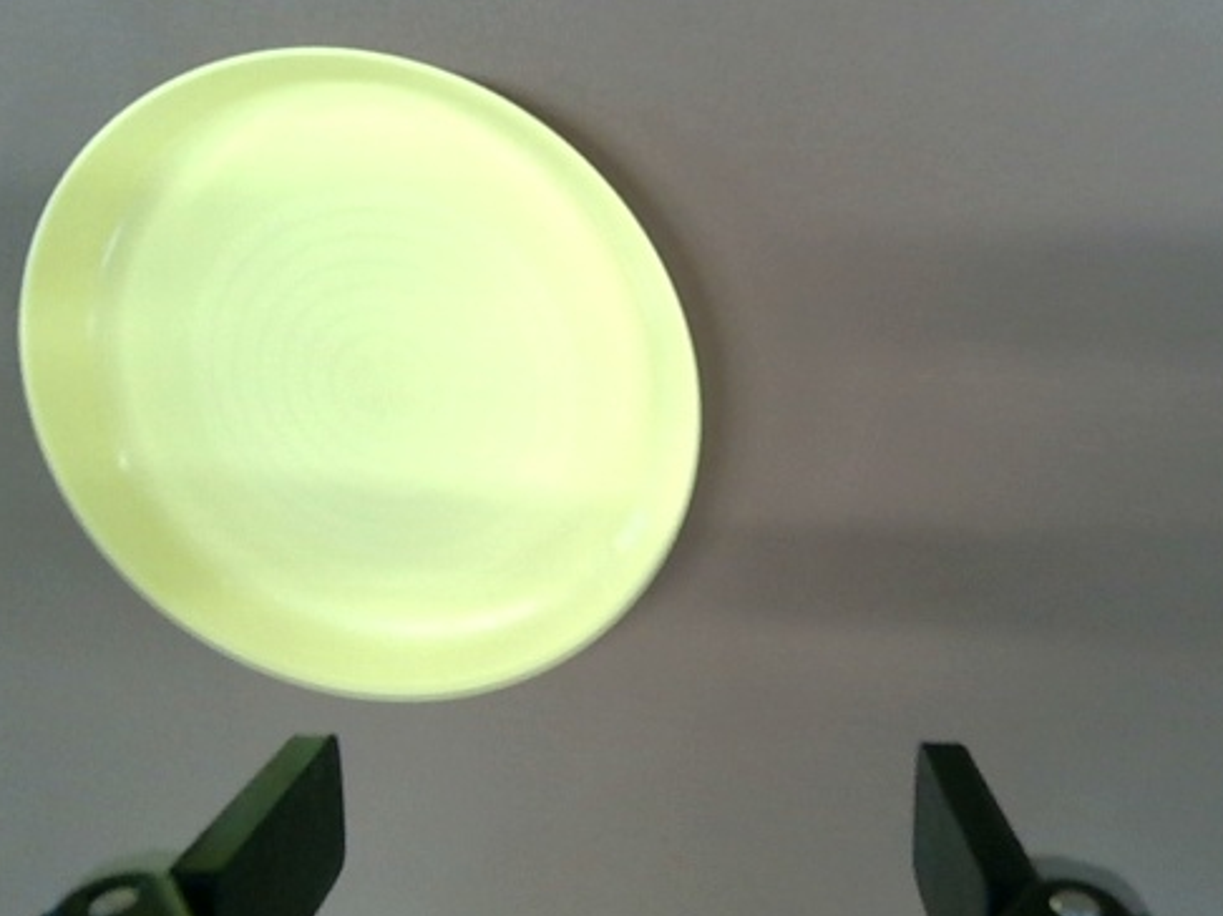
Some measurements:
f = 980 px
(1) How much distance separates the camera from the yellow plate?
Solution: 275 millimetres
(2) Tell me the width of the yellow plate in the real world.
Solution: 187 millimetres
